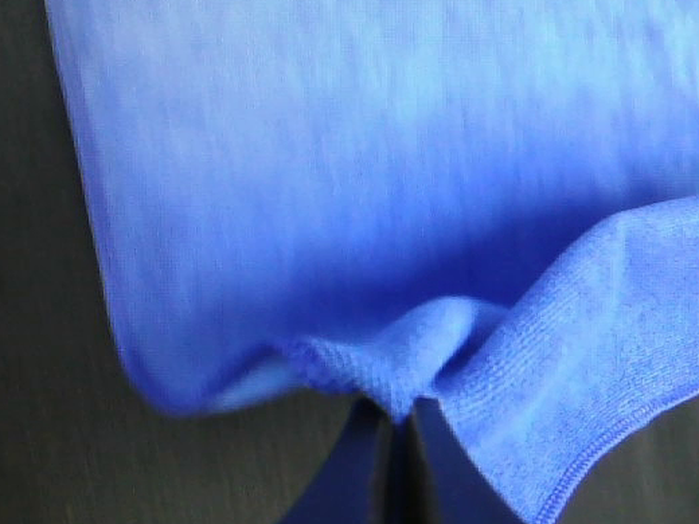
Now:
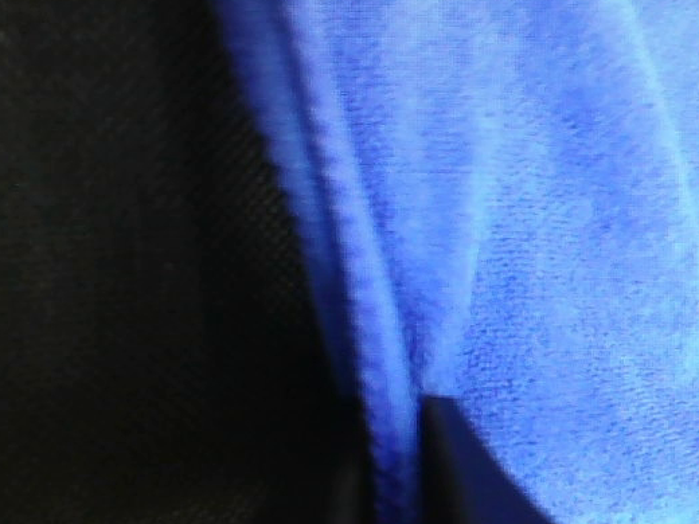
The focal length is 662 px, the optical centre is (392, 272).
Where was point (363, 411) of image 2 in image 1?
moved
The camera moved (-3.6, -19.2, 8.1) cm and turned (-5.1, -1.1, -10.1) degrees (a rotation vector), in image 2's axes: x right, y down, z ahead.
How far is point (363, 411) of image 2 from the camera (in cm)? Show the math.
Match in image 1: it moved, so can't triangulate
Depth by eye ≈ 10.1 cm
